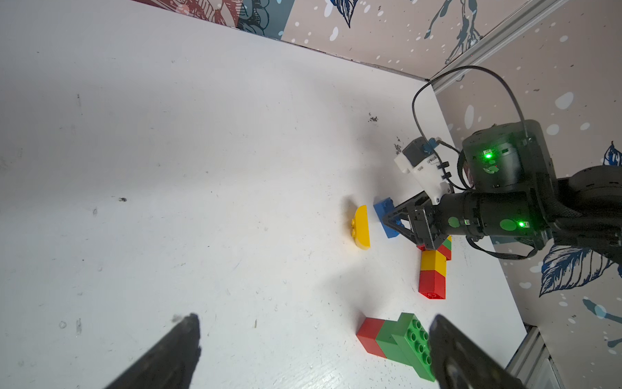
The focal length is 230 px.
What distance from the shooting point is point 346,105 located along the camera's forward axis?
48.2 centimetres

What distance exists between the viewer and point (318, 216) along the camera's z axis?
1.199 ft

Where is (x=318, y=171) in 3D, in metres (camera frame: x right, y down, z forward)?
(0.012, -0.036, 0.392)

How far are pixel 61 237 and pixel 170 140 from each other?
0.134m

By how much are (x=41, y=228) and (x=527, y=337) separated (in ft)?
3.106

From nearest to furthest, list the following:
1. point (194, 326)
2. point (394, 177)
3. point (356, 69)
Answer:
point (194, 326) → point (394, 177) → point (356, 69)

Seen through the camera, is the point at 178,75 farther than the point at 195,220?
Yes

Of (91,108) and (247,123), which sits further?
(247,123)

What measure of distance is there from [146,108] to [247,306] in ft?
0.833

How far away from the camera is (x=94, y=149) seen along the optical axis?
0.244 meters

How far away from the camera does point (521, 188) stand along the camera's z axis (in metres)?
0.251

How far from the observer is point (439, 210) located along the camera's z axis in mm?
336

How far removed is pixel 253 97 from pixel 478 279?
621 mm

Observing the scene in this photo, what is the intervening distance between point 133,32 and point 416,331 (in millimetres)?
494

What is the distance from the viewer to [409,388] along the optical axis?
36.2 centimetres

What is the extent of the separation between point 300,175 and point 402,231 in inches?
7.50

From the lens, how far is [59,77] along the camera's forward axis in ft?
0.807

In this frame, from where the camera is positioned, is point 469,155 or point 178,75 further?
point 178,75

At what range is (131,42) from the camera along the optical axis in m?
0.295

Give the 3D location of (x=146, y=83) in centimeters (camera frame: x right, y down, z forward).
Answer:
(-20.4, -12.9, 28.9)

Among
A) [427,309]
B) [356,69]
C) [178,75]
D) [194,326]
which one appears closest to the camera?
[194,326]

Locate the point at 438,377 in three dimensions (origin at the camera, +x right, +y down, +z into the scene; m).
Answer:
(0.048, 0.065, 0.088)

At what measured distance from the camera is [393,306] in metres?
0.393
